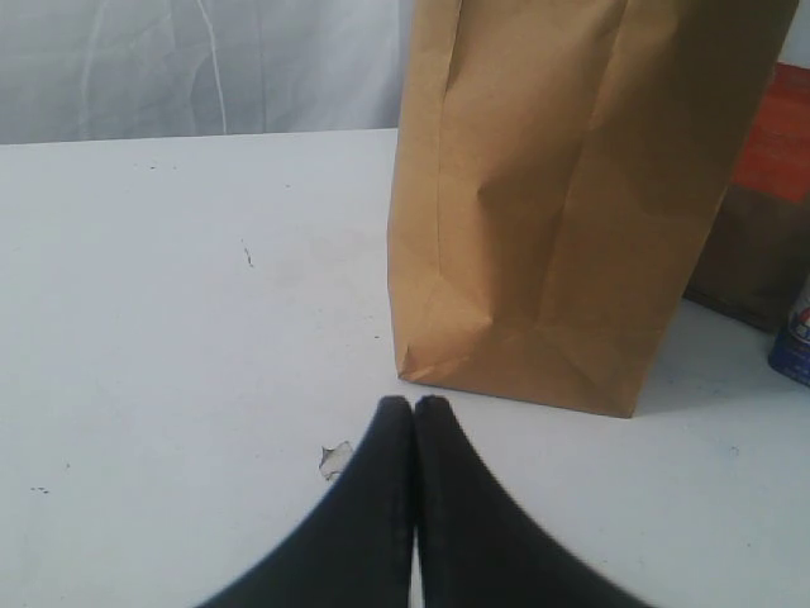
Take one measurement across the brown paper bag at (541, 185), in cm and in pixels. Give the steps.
True span: about 16.4 cm
Endpoints: (396, 166), (716, 209)
Apparent span = sqrt((716 - 396)^2 + (209 - 166)^2) = 323 px
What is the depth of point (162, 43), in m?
0.714
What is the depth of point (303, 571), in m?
0.065
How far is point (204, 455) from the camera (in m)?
0.325
